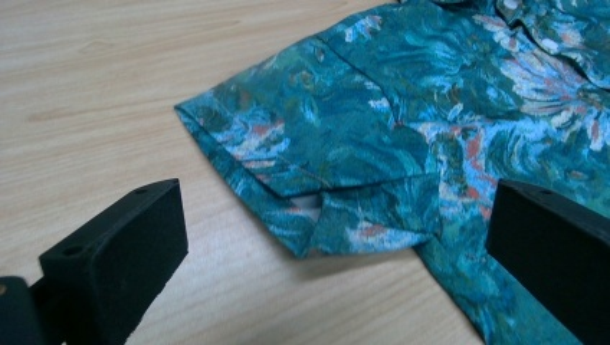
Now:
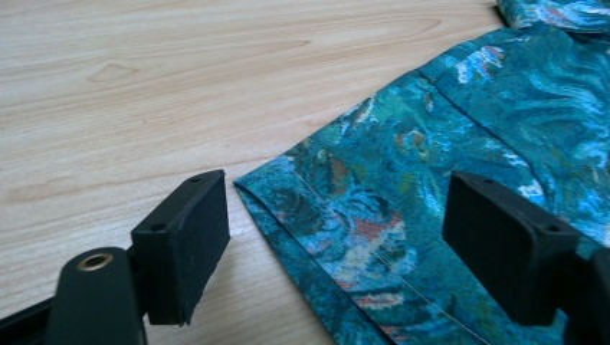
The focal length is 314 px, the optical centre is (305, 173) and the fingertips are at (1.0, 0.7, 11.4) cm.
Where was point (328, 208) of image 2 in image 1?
[235, 118]
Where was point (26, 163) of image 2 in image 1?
[40, 99]
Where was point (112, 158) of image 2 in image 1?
[95, 96]
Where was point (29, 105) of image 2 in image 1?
[39, 68]
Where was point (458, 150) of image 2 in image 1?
[336, 84]
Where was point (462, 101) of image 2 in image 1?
[345, 53]
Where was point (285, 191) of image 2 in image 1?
[205, 108]
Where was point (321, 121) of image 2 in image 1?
[238, 69]
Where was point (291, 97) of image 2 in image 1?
[221, 57]
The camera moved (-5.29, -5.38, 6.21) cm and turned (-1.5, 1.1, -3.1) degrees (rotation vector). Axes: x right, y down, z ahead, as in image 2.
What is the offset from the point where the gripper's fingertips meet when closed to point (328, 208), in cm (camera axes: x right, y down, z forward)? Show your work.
Same point in image 1: (235, 118)
Lens distortion: small
Without the rotation = (235, 118) rotated by (1.5, -1.1, 3.1) degrees = (232, 105)
Disparity in y = 105 - 208 = -103 px
Pixels from centre = 105 - 173 = -68 px
Depth = (focal length * move down - pixels from centre * move ahead) / disparity = (314 * (-5.38) - (-68) * 6.21) / (-103) = (-1689.32 - (-422.28)) / (-103) = -1267.04 / (-103) = 12.3 cm
Right of the camera = (x - centre x) * depth / focal length = (328 - 305) * 12.3 / 314 = 0.9 cm
Down from the camera = (y - centre y) * depth / focal length = (208 - 173) * 12.3 / 314 = 1.4 cm
From the fingertips = (right, down, depth) - fingertips = (0.9, 1.4, 12.3) - (1.0, 0.7, 11.4) = (-0.1, 0.7, 0.9) cm
Between the fingers? maybe
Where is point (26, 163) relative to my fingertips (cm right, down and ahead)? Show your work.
Same point in image 1: (40, 99)
Lens distortion: small
Without the rotation = (40, 99) rotated by (1.5, -1.1, 3.1) degrees = (32, 74)
Disparity in y = 74 - 163 = -89 px
Pixels from centre = 74 - 173 = -99 px
Depth = (focal length * move down - pixels from centre * move ahead) / disparity = (314 * (-5.38) - (-99) * 6.21) / (-89) = (-1689.32 - (-614.79)) / (-89) = -1074.53 / (-89) = 12.1 cm
Right of the camera = (x - centre x) * depth / focal length = (26 - 305) * 12.1 / 314 = -10.8 cm
Down from the camera = (y - centre y) * depth / focal length = (163 - 173) * 12.1 / 314 = -0.4 cm
From the fingertips = (right, down, depth) - fingertips = (-10.8, -0.4, 12.1) - (1.0, 0.7, 11.4) = (-11.8, -1.1, 0.7) cm
Between the fingers? no
